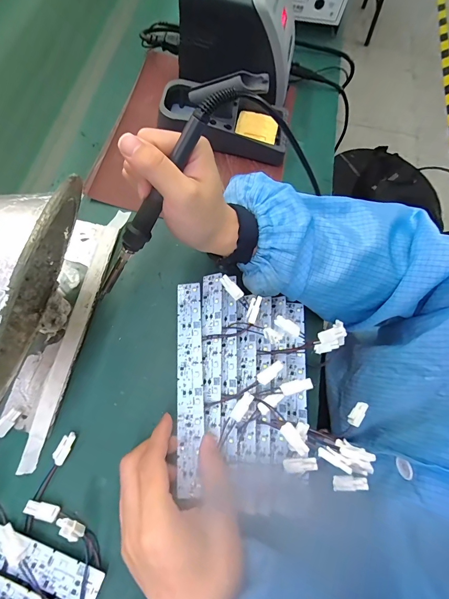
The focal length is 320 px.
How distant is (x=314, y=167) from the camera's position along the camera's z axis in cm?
43.4

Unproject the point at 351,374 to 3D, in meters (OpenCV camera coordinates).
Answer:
(0.152, 0.089, 0.399)

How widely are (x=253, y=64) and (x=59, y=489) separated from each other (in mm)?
519

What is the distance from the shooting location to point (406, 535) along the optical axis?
0.304m

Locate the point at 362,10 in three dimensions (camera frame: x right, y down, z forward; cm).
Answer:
(92.9, -194.3, 207.5)

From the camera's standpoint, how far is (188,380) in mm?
304

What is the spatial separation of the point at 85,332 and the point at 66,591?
0.202 m

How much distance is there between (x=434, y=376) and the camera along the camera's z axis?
1.004 feet

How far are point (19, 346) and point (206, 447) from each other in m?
0.182

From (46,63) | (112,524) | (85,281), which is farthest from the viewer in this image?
(46,63)

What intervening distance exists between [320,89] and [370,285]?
33.9 centimetres

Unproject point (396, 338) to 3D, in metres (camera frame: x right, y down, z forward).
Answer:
(0.189, 0.042, 0.366)

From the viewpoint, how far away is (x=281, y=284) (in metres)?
0.298

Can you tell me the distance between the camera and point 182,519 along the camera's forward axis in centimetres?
22.9

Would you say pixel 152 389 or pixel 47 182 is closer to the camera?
pixel 152 389

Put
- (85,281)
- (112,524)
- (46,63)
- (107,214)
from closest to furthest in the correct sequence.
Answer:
(112,524)
(85,281)
(107,214)
(46,63)

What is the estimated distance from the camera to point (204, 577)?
0.712 ft

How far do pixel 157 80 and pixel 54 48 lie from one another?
15.0 centimetres

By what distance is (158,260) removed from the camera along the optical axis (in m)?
0.354

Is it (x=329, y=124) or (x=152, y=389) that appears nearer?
(x=152, y=389)

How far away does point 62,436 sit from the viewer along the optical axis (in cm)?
28.6

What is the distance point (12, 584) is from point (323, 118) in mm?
621

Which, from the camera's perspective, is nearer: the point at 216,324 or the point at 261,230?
the point at 261,230
